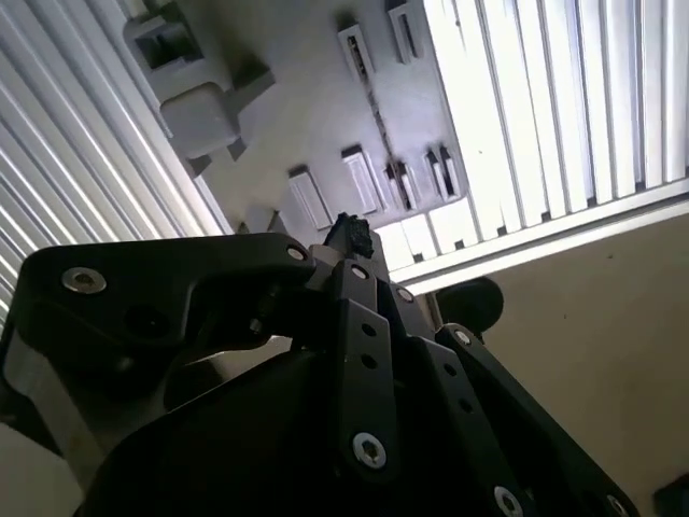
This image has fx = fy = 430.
- distance camera pixel (512, 317)
No need to be exact. Tell me briefly.
- The depth is 55 inches.
- Taking 2 inches as the threshold, is pixel (468, 460) beyond it from the camera? Answer yes or no.
- Yes.
- In this image, is pixel (393, 466) over 5.2 inches away from the camera? Answer yes or no.
- No.
- Please identify which of pixel (491, 470) and pixel (658, 40) is nearest the camera. Tell me briefly.
- That's pixel (491, 470).
